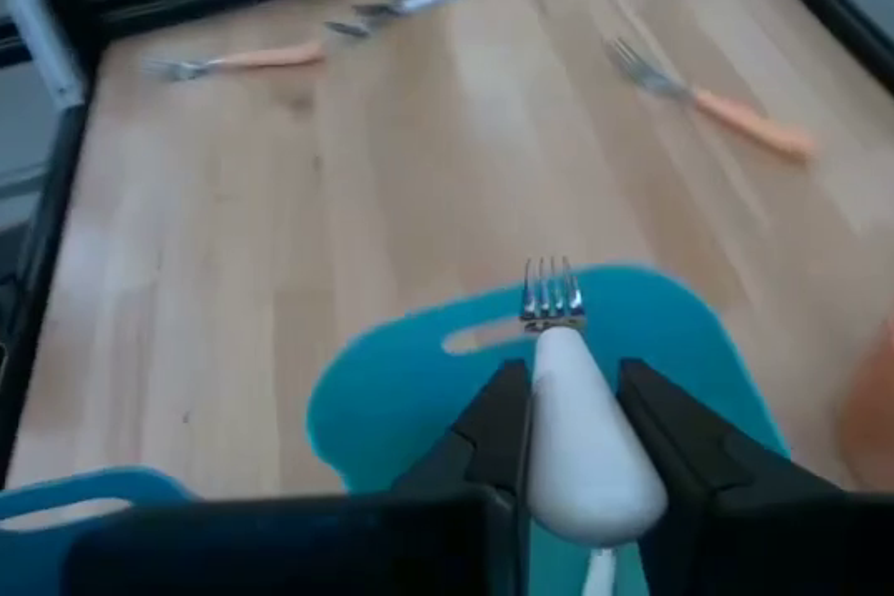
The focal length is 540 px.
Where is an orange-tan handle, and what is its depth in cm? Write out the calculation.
Location: (788, 140)
Edges: (693, 97), (812, 152)
Size in pixels = sqrt((812 - 693)**2 + (152 - 97)**2) = 131 px
True size ~ 10.4 cm
Depth = focal length * true size / size in pixels = 540 * 10.4 / 131 = 42.9 cm
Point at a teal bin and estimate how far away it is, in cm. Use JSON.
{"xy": [397, 388], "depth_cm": 26.7}
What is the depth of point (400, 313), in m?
0.382
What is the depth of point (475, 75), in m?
0.497
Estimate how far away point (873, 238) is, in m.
0.366
